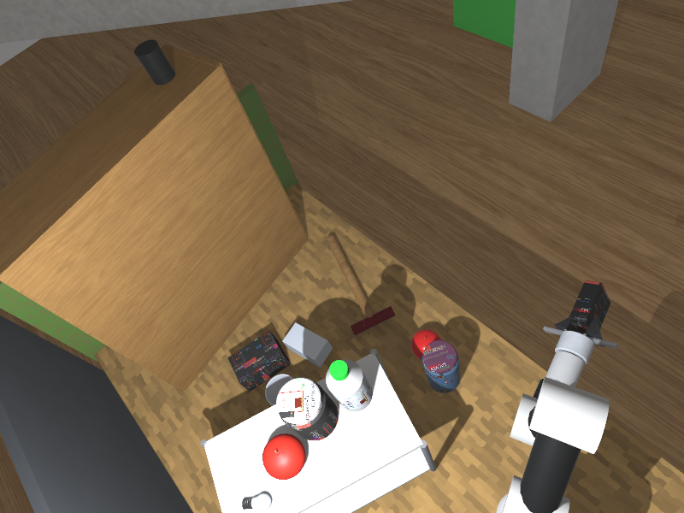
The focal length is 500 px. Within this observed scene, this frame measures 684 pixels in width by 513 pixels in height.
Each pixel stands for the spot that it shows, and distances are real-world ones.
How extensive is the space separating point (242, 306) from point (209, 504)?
461 millimetres

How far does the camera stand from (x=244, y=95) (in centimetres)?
122.9

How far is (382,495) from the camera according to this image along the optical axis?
100.8cm

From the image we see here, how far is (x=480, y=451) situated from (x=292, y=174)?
91.8cm

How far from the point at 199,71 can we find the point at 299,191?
617mm

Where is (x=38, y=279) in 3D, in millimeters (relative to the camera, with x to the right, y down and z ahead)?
(-495, 37, 810)

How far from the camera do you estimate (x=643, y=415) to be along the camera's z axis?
65.89 inches

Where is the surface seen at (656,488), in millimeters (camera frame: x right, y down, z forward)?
(582, 430, 918)

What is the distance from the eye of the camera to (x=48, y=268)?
0.815 metres

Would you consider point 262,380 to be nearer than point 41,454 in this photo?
No

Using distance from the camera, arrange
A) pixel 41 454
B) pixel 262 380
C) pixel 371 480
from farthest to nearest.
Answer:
pixel 262 380
pixel 371 480
pixel 41 454

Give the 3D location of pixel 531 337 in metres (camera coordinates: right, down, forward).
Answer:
(0.724, 0.309, 1.896)

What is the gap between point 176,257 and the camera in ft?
3.387

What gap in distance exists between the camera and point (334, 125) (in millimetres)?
2761

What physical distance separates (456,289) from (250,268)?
1094 millimetres

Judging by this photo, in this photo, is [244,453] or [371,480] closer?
[244,453]

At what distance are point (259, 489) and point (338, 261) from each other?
2.045 ft

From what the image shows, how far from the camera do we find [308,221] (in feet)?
4.716

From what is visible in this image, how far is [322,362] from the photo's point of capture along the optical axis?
119.2 centimetres

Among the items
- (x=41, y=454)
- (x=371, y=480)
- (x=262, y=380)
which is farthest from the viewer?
(x=262, y=380)

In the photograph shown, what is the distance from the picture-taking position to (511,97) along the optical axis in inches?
98.69

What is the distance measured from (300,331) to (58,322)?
0.600m
